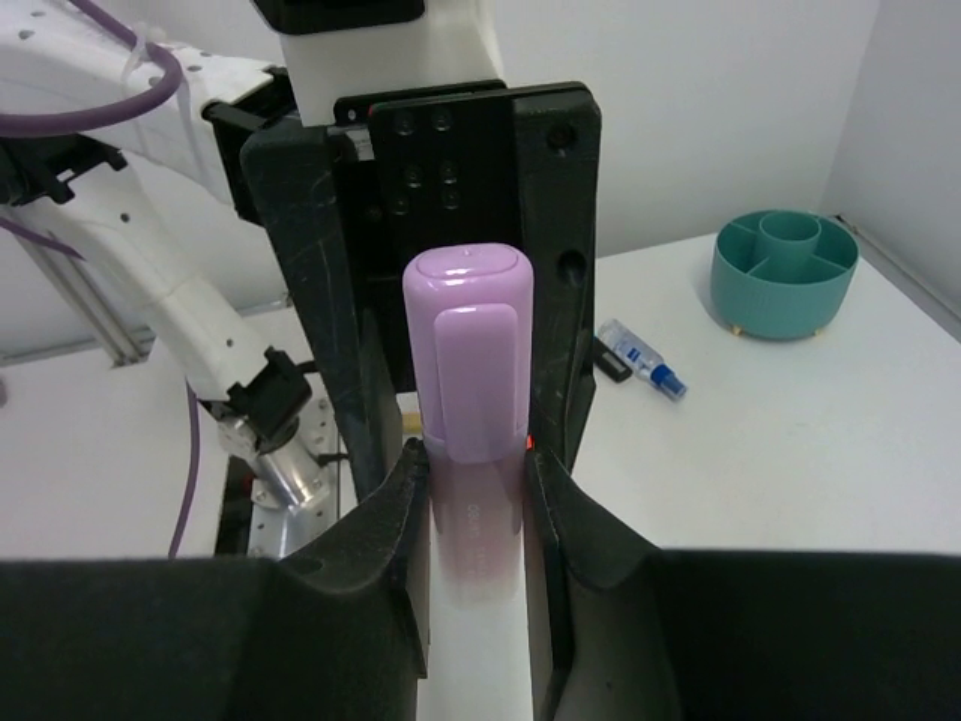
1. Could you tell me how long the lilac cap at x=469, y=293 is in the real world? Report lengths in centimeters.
Somewhere around 4.5 cm.
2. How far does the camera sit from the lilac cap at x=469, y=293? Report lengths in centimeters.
Looks like 10.7 cm.
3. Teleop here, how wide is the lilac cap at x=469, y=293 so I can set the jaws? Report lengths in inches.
0.9 in wide.
